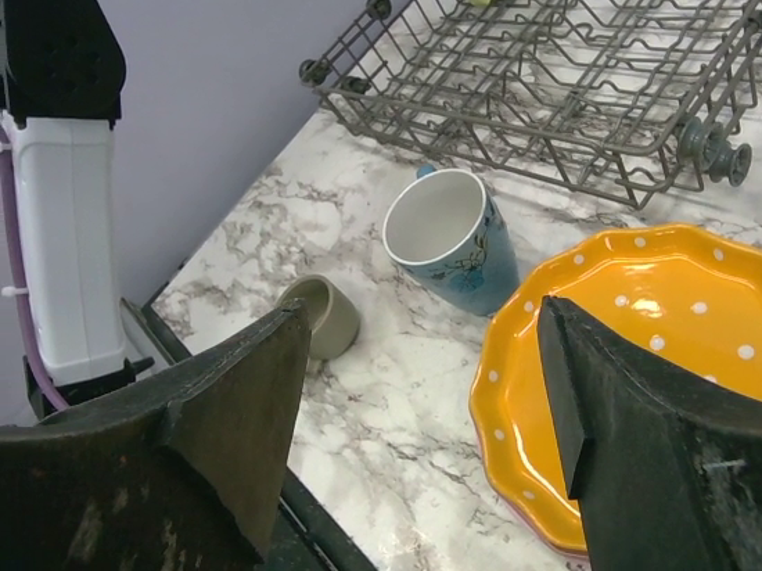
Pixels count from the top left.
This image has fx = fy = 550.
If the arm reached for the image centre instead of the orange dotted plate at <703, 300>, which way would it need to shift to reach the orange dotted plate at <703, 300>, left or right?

right

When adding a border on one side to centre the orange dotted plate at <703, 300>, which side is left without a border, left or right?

left

